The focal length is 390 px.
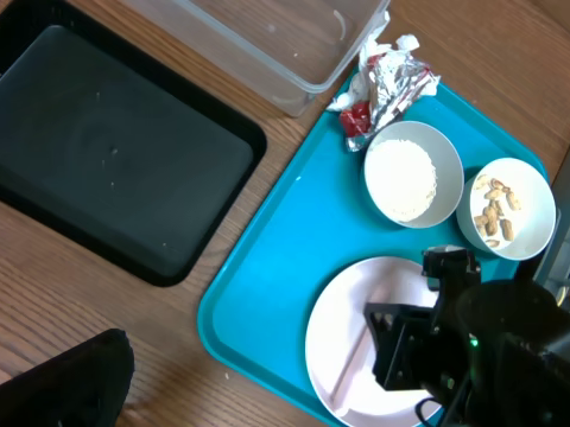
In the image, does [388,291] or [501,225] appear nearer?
[388,291]

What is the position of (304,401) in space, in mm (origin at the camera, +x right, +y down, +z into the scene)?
(21, 195, 397)

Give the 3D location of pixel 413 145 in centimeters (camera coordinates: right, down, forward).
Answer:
(15.4, -8.1, 45.0)

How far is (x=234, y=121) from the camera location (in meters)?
0.426

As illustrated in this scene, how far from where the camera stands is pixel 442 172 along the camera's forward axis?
0.444 metres

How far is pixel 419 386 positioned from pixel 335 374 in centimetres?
11.0

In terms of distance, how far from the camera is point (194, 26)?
37.1cm

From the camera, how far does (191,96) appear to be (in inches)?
16.62

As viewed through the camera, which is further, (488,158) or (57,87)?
(488,158)

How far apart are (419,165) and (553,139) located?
232 mm

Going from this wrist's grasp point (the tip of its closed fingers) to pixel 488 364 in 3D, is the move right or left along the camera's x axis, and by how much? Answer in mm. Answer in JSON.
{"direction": "right", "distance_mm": 115}

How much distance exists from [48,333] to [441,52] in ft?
1.818

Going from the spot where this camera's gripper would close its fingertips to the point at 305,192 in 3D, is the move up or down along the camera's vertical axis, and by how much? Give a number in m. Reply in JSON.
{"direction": "up", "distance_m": 0.057}

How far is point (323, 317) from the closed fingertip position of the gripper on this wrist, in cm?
32.6

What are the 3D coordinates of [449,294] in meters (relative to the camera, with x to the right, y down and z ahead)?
(0.135, 0.067, 0.307)

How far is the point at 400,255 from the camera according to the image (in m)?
0.444

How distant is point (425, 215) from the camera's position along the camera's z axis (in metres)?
0.437

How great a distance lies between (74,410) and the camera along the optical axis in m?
0.079

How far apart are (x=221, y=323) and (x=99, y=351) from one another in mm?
329

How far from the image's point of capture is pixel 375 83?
0.403 m

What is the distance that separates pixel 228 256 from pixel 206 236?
31 mm

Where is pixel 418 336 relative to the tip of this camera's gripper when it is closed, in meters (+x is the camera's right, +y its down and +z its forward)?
(0.105, 0.069, 0.218)

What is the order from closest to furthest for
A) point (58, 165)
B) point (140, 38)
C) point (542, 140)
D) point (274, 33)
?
point (58, 165)
point (140, 38)
point (274, 33)
point (542, 140)

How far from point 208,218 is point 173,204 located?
38mm

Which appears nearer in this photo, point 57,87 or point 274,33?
point 57,87

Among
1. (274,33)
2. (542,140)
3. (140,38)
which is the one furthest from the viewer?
(542,140)

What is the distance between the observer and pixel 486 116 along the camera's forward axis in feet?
1.559
